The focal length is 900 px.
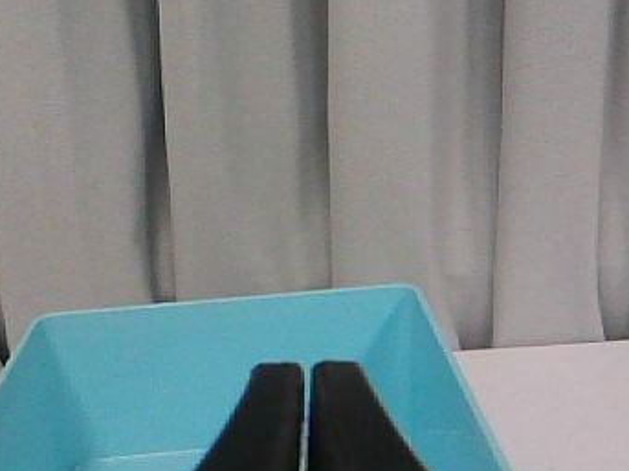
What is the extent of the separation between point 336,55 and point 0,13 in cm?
21.9

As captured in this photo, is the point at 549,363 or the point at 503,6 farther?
the point at 549,363

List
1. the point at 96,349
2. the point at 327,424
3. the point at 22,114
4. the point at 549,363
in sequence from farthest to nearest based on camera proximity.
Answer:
the point at 549,363 → the point at 22,114 → the point at 96,349 → the point at 327,424

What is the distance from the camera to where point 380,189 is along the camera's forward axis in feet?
2.10

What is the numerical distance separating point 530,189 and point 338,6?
7.38 inches

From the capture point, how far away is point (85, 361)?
0.55 meters

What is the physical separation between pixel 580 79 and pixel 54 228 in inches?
14.71

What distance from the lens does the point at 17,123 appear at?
1.961 feet

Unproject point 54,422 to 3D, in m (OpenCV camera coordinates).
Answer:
(-0.153, 0.110, 0.534)

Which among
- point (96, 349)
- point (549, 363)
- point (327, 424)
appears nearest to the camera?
point (327, 424)

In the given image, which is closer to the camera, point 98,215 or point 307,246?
point 98,215

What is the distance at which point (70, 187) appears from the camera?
0.61 m

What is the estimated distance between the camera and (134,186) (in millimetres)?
634

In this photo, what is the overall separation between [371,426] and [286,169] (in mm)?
554

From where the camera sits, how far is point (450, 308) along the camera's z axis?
0.69 metres

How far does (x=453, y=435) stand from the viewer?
1.463ft

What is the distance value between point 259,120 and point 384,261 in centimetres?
13.9

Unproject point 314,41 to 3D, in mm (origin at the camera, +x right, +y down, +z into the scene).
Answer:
(0, -135, 621)

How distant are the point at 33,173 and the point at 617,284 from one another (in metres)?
0.43

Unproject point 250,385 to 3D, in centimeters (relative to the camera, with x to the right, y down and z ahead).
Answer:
(-0.7, 1.8, 10.6)

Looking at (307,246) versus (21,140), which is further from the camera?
(307,246)

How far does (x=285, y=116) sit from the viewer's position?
2.065 feet

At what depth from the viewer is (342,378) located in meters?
0.11
